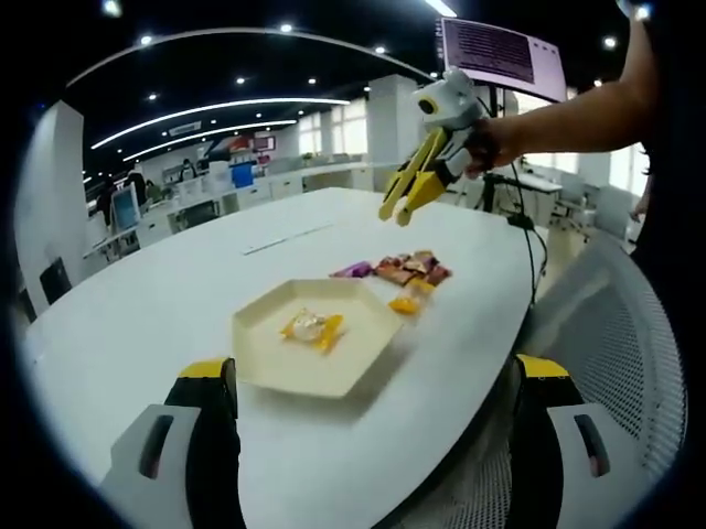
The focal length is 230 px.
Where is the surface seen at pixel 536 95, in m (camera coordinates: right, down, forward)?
(0.680, -0.680, 0.572)

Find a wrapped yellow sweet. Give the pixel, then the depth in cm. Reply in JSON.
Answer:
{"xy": [313, 328], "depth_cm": 27.3}

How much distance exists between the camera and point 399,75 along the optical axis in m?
3.39

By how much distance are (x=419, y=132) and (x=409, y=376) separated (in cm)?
487.2

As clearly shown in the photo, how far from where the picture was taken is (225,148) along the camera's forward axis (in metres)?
4.75

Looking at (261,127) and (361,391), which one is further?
(261,127)

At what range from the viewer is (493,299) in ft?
1.12

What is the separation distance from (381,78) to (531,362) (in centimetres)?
502.6

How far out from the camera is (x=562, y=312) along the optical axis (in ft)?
0.77

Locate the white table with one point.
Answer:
(145, 303)

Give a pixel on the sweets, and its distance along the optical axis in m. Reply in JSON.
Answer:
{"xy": [404, 271], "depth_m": 0.399}

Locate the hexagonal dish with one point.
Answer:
[360, 370]

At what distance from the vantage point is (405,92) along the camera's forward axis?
11.687 feet

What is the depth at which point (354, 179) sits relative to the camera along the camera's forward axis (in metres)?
3.20

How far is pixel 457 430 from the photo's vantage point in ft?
0.54

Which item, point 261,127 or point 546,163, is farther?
point 261,127

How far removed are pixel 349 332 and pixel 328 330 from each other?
3.0 cm

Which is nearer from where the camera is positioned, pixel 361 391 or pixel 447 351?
pixel 361 391

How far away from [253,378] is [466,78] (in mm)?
427

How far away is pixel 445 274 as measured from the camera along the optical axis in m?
0.41

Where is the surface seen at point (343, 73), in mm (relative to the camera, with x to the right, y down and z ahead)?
(-533, -3887, 3611)
